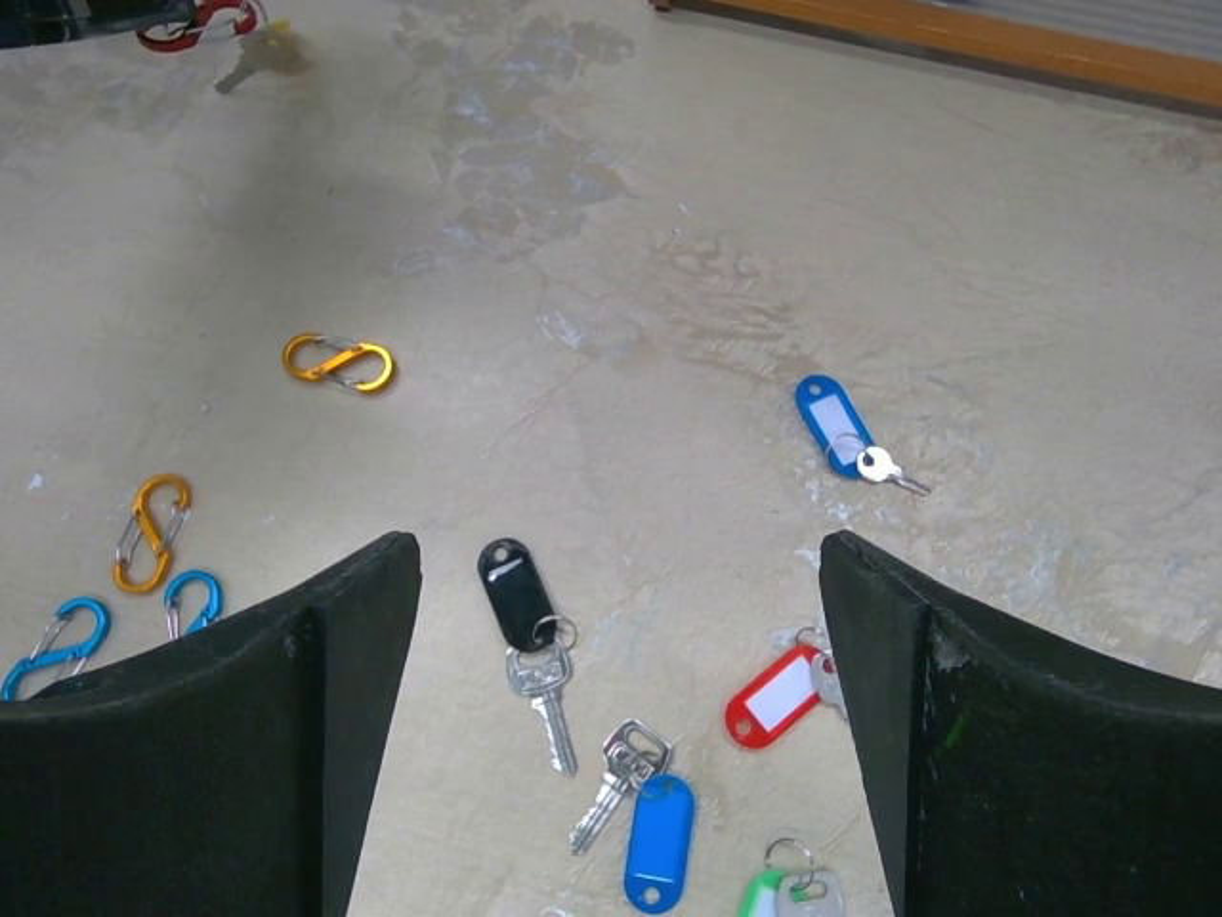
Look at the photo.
- Seen by the camera, which item is not farther right, the black-tagged key at x=516, y=591 or the red tag at x=778, y=698?
A. the black-tagged key
B. the red tag
- A.
- Cropping steadily from the right border, which object starts losing pixels first: the red tag at x=778, y=698 or the black-tagged key at x=516, y=591?
A. the black-tagged key
B. the red tag
- B.
- If each object's y is its pixel distance from the top edge of the image, which is nearer zero, the black-tagged key at x=516, y=591 or the blue tag at x=663, y=820?
A. the black-tagged key
B. the blue tag
- A.
